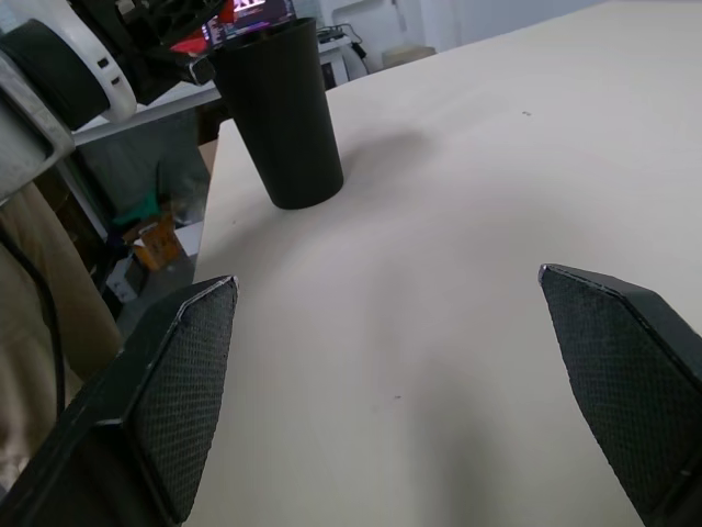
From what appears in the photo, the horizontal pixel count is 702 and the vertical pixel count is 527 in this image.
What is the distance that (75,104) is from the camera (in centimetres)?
21.3

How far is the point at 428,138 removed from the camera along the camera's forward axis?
14.85 inches

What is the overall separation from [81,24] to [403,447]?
242mm

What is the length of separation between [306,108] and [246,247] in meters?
0.106

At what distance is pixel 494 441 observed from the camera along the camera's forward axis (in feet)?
0.473

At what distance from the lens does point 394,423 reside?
0.535 ft

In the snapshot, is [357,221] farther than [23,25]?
Yes

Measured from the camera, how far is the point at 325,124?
1.043 feet

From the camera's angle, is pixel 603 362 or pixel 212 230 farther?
pixel 212 230

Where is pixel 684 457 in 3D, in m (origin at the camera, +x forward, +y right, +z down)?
(0.059, 0.047, 0.027)

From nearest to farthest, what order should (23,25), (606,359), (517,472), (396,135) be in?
1. (606,359)
2. (517,472)
3. (23,25)
4. (396,135)

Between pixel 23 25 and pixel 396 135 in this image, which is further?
pixel 396 135

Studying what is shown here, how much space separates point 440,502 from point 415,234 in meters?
0.158

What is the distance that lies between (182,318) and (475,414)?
0.120 meters

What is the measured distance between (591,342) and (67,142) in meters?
0.236

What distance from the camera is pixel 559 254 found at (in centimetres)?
21.1

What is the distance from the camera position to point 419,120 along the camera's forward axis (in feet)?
1.362

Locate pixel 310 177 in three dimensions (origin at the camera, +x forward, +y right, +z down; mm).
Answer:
(322, -25, -63)

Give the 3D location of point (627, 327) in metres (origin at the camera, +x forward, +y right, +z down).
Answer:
(0.071, 0.047, 0.011)

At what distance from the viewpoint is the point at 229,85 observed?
0.267 meters

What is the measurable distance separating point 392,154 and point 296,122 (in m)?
0.103

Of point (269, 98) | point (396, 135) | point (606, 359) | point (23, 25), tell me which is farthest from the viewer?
point (396, 135)

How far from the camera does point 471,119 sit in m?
0.385
